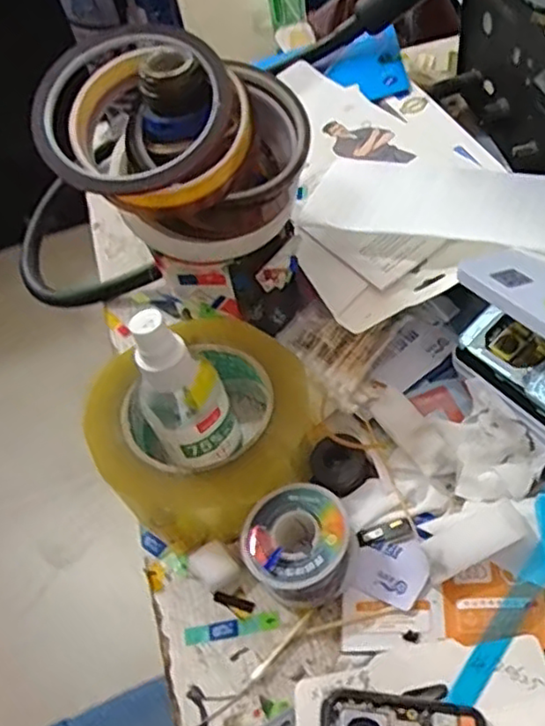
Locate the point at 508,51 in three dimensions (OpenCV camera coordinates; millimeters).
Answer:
(174, -229, 464)

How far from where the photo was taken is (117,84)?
0.344 metres

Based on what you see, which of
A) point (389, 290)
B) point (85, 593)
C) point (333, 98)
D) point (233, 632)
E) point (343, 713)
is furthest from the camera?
point (85, 593)

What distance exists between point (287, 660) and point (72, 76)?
307mm

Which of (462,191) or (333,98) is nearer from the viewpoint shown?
(462,191)

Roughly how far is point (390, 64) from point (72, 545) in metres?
1.010

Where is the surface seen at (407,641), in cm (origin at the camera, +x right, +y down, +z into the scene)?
(6.5, 13.4, 30.9)

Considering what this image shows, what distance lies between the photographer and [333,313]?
408 millimetres

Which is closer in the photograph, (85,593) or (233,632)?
(233,632)

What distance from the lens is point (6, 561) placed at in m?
1.241

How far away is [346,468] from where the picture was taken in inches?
14.37

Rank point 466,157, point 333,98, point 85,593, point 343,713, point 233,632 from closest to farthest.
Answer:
point 343,713 < point 233,632 < point 466,157 < point 333,98 < point 85,593

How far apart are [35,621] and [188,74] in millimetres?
1140

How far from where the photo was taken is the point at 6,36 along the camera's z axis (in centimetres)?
63.4

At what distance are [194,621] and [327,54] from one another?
48.3cm

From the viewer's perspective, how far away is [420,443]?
1.153 ft

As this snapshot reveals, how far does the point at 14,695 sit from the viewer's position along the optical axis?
1215 millimetres

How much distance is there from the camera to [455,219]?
39.7 centimetres

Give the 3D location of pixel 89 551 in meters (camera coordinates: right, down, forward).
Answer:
(-0.323, 0.339, 1.220)

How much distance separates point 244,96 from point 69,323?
1.240 metres

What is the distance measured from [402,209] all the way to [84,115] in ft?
0.639

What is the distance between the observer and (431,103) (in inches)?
19.75

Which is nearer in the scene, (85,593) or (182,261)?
(182,261)
